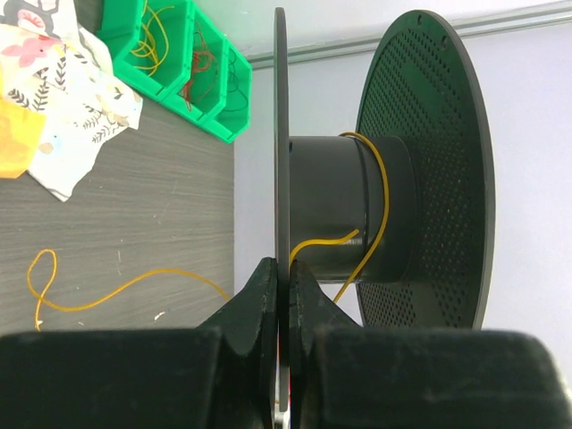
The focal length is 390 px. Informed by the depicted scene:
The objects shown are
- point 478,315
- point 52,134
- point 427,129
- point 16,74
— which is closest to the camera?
point 478,315

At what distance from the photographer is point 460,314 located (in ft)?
0.43

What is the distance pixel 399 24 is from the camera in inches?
7.38

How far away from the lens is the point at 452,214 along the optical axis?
137 mm

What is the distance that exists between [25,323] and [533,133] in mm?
927

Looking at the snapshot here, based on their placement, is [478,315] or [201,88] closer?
[478,315]

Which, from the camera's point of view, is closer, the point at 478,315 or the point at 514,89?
the point at 478,315

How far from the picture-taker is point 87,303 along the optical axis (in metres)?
0.55

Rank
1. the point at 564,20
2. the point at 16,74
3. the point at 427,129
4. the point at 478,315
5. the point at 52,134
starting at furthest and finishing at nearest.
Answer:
the point at 564,20 → the point at 52,134 → the point at 16,74 → the point at 427,129 → the point at 478,315

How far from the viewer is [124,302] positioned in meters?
0.62

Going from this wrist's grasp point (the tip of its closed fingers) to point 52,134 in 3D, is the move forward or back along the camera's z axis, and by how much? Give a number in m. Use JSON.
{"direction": "forward", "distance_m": 0.348}

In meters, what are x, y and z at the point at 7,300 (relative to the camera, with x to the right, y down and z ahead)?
(-0.326, 0.101, 0.448)

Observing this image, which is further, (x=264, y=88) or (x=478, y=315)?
(x=264, y=88)

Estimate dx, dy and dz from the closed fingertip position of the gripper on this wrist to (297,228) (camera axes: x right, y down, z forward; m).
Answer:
(0.006, -0.013, 0.012)

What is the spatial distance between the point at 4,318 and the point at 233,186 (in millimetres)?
591

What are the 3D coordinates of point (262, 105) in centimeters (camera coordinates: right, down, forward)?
(-6.0, -27.6, 98.2)

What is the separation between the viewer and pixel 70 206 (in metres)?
0.53

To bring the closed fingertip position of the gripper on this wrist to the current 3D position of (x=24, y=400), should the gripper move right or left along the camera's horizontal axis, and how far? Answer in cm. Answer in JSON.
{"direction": "left", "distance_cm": 1.9}

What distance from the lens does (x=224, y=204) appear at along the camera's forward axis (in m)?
0.93

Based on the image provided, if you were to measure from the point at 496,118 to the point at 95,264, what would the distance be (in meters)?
0.81

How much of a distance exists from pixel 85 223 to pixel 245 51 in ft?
1.95

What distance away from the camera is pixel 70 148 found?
518 mm

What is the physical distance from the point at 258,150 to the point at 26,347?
961 mm

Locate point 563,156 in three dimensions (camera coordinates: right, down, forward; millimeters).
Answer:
(553, -115, 760)

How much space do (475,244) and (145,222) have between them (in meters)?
0.62

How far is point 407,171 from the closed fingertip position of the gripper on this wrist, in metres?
0.07

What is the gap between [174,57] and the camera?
65.1 centimetres
